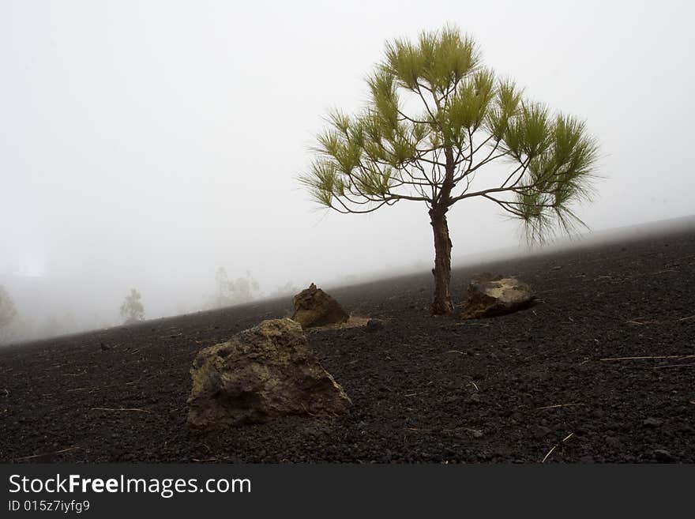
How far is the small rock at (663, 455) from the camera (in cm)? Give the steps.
Endpoints: (652, 456), (674, 457)
Real size ≈ 8.0 cm
Size in pixels = √((674 - 652)² + (457 - 456)²) = 22 px
Focal length ≈ 410 px
Distance from the camera = focal length · real size / size in pixels = 410 · 8.0 / 22 = 149.1 cm
